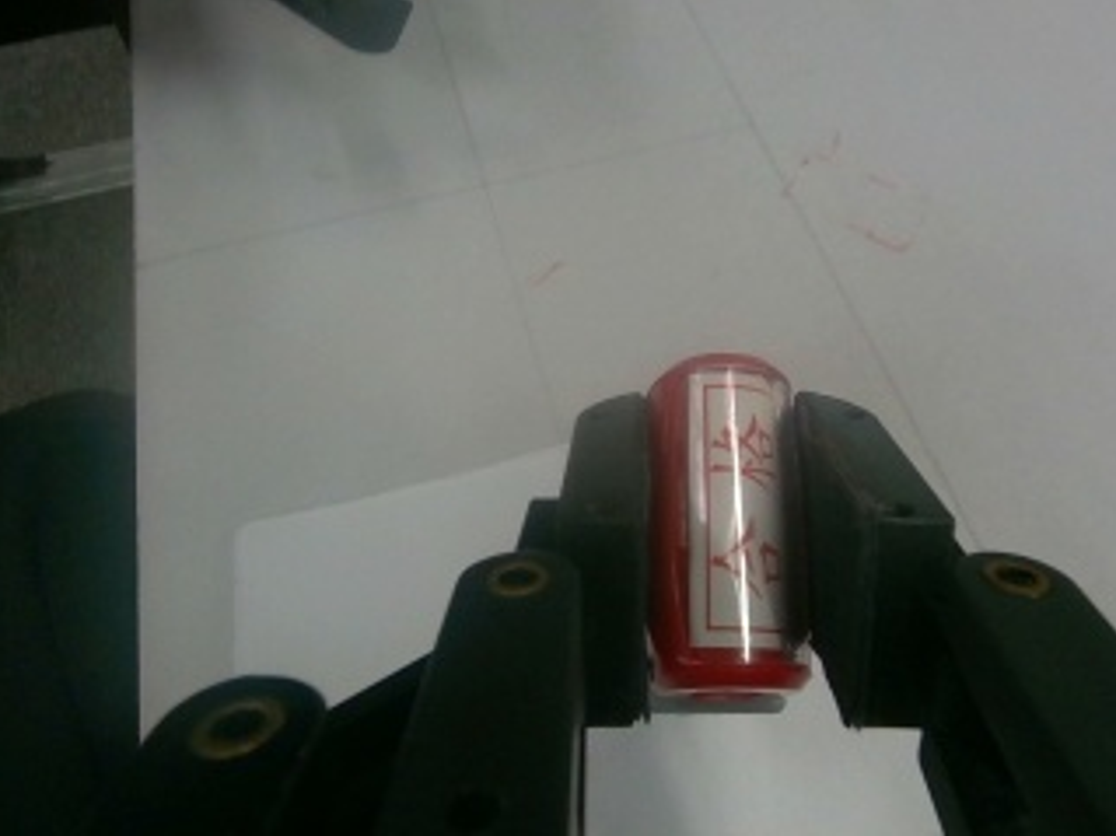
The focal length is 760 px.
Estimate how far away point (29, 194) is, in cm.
103.1
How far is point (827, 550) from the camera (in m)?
0.09
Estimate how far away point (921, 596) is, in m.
0.07
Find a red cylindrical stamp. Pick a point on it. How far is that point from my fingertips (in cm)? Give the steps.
Where the fingertips would meet: at (713, 459), depth ≈ 11.2 cm
Red cylindrical stamp: at (722, 631), depth ≈ 8.6 cm
Ahead = object depth − fingertip depth = 8.6 − 11.2 = -2.6 cm
Right of the fingertips ≈ -0.1 cm
Down from the fingertips ≈ 1.8 cm
Straight-line distance = √(ahead² + right² + down²) = √((-2.6)² + (-0.1)² + 1.8²) = 3.2 cm
